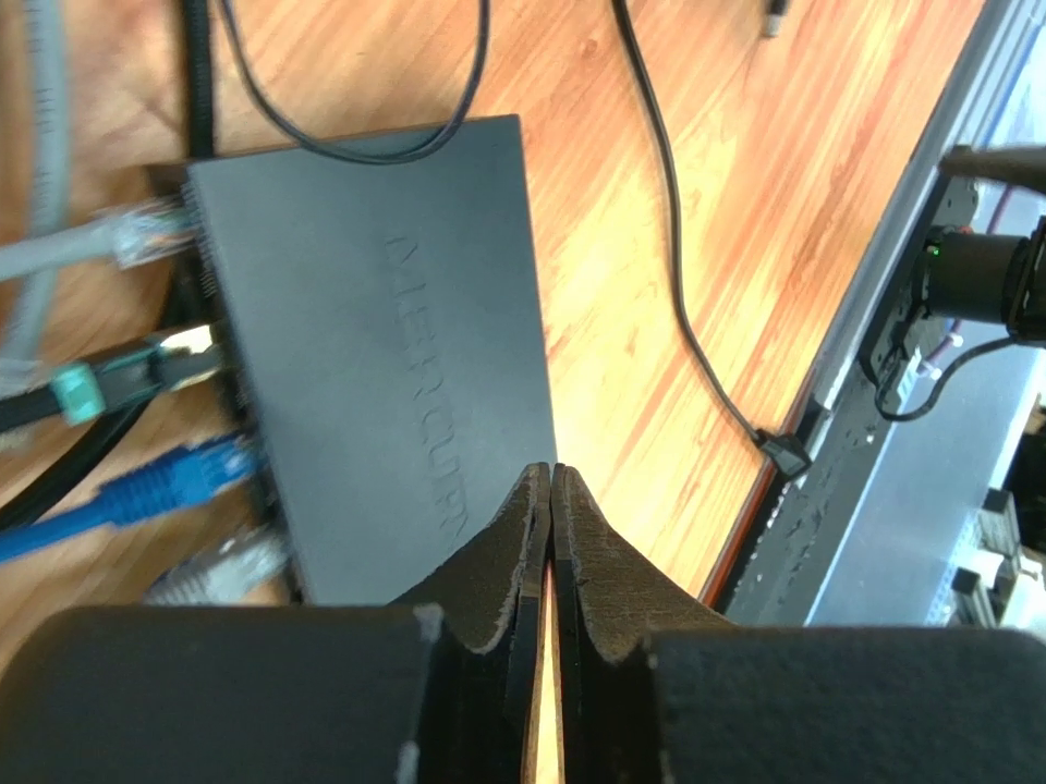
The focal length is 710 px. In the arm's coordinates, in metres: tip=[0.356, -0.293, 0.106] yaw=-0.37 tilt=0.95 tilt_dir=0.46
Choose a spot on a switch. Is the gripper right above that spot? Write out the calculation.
Switch: at (369, 326)
Going straight down, the gripper lands at: (387, 424)
Error right in the image: about -0.005 m
Error up in the image: about 0.028 m
Image right, in the arm's axes = (cos(yaw), sin(yaw)) = (cos(-0.37), sin(-0.37)) = (0.932, -0.362)
Image up, in the arm's axes = (-sin(yaw), cos(yaw)) = (0.362, 0.932)
Move = error right * image right + error up * image up = -0.005 * (0.932, -0.362) + 0.028 * (0.362, 0.932) = (0.005, 0.028) m
Target = tip + move = (0.356, -0.293) + (0.005, 0.028) = (0.361, -0.265) m
Length of the move = sqrt(0.005^2 + 0.028^2) = 0.028 m
Lined up (within 0.02 m)? 0.028 >= 0.02, so no
